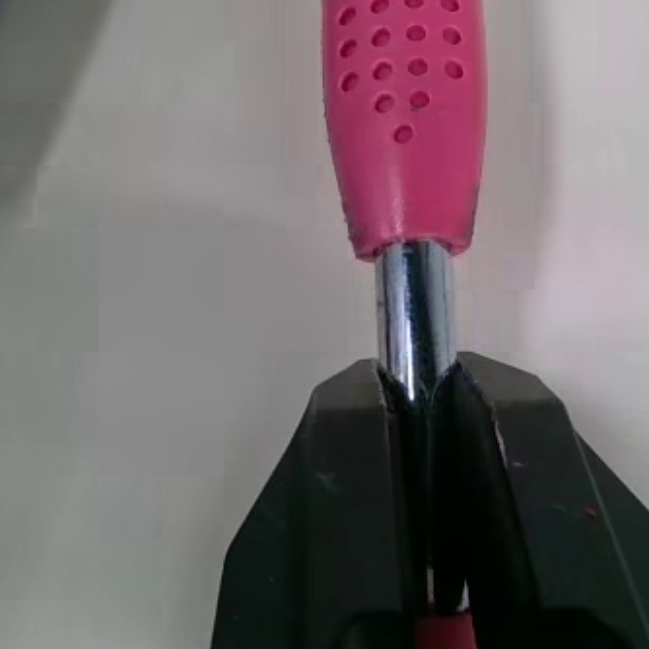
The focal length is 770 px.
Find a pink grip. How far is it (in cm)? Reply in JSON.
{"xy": [403, 47], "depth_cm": 9.9}
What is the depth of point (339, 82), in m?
0.102
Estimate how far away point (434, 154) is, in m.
0.096
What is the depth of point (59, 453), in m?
0.114
